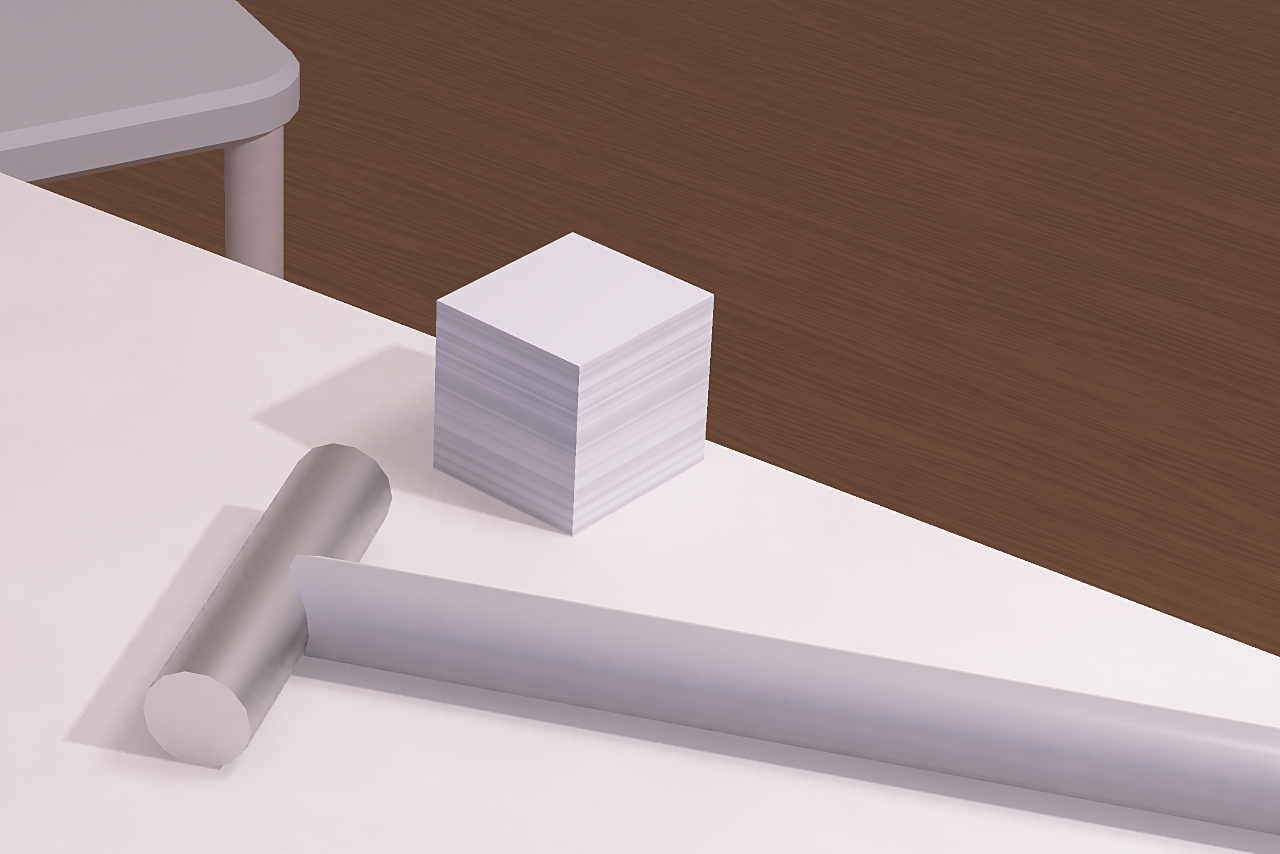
1. When you look at this picture and think about how far things are from the camera, which would you say is nearer, the spot at pixel column 501, row 261 or the hammer near column 662, row 672?
the hammer near column 662, row 672
2. When you look at this picture and think about how far things are from the camera, which would you say is nearer, the spot at pixel column 682, row 95 or the block near column 571, row 382?
the block near column 571, row 382
3. When you look at this picture and think about how far things are from the camera, which would you say is nearer, the spot at pixel column 717, row 716 or the spot at pixel column 317, row 296?
the spot at pixel column 717, row 716
4. When you look at this picture and think about how far things are from the camera, which would you say is nearer, the spot at pixel column 403, row 321 or the spot at pixel column 614, row 648?
the spot at pixel column 614, row 648
5. Checking: how far is the hammer near column 662, row 672 from the block near column 571, row 382? Roughly is fine.
around 99 mm
6. please estimate depth for the spot at pixel column 664, row 307
Roughly is fine.
around 1026 mm
7. If you measured straight from the spot at pixel column 682, row 95 to the spot at pixel column 317, row 296 with a ruler, what would you get? Roughly is fine.
around 1776 mm
